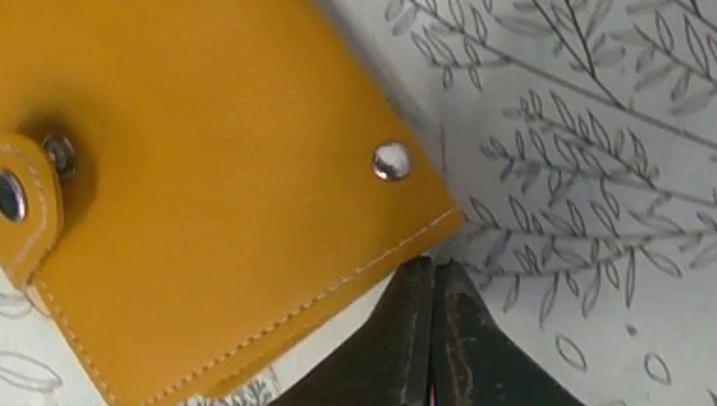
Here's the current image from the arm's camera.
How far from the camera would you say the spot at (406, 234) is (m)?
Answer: 0.142 m
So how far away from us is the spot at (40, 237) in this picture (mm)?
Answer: 156 mm
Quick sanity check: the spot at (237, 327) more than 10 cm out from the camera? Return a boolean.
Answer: true
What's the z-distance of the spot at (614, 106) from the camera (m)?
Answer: 0.133 m
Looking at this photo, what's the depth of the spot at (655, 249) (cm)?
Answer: 13.7 cm
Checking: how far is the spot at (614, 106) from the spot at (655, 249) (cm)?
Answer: 2.6 cm
